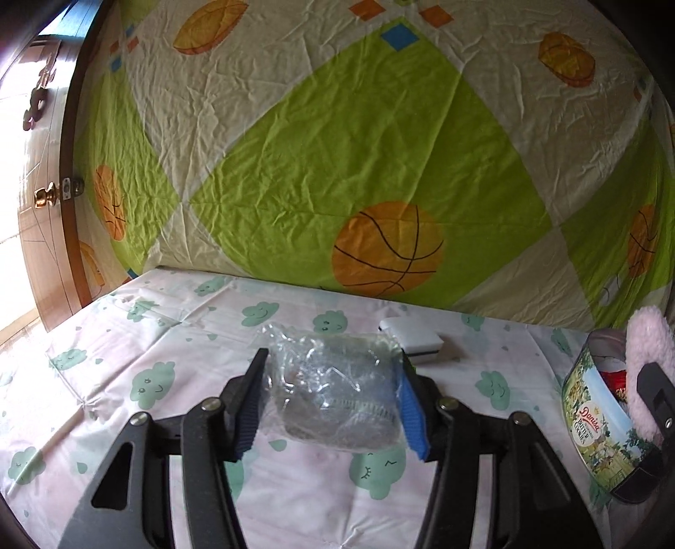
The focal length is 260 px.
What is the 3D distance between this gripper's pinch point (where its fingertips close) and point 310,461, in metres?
0.09

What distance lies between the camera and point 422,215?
295 millimetres

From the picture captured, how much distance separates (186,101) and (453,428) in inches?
18.38

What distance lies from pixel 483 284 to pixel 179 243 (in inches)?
19.70

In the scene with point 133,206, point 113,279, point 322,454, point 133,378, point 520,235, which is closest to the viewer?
point 322,454

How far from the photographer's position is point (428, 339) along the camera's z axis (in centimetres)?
26.4

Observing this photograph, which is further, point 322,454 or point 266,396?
point 322,454

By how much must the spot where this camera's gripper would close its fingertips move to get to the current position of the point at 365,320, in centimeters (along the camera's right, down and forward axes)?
(4.8, 0.7, 20.9)

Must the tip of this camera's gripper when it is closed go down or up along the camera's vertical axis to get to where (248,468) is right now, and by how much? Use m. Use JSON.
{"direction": "down", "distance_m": 0.091}

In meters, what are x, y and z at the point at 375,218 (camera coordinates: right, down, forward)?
(0.057, -0.087, 0.309)

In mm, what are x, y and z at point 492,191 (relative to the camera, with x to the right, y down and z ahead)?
(203, -120, 259)

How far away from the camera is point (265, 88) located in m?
0.26

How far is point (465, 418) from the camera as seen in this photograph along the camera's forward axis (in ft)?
0.22

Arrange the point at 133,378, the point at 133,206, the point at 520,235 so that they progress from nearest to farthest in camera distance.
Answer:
1. the point at 133,378
2. the point at 520,235
3. the point at 133,206

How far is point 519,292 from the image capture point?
0.33m

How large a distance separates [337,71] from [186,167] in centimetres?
25.7

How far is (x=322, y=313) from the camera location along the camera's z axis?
35.1 cm

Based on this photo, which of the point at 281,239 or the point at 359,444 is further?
the point at 281,239

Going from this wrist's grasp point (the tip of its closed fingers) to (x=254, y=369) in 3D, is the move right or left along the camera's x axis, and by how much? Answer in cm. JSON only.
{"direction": "left", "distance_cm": 3.0}

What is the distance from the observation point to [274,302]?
0.37m

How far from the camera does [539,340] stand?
29.6cm

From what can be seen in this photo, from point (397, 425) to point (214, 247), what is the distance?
1.239 ft

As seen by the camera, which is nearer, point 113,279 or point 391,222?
point 391,222

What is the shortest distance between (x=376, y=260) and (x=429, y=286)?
9.1 centimetres

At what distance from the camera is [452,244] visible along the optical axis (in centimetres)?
30.8

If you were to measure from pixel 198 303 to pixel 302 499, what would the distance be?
0.992 feet

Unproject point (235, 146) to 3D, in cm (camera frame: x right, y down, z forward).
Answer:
(-12.8, -19.2, 29.6)
